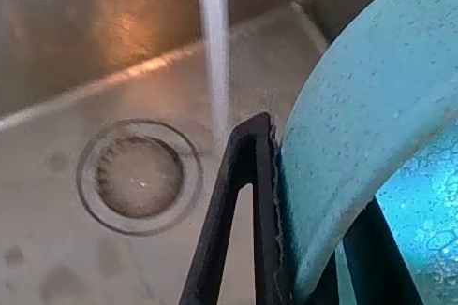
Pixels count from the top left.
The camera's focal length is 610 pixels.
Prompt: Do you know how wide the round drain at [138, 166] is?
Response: 11.8 cm

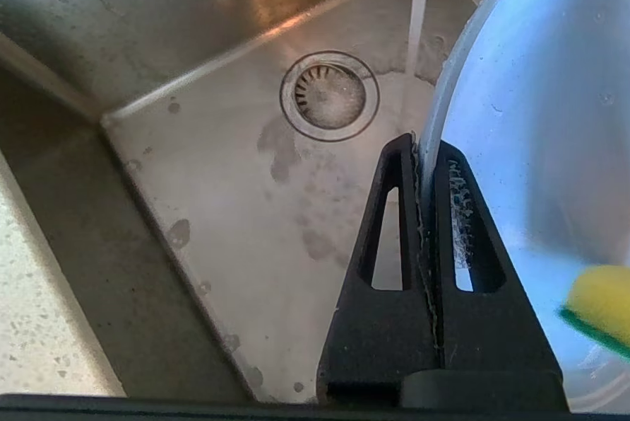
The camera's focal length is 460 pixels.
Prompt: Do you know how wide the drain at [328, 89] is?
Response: 11.6 cm

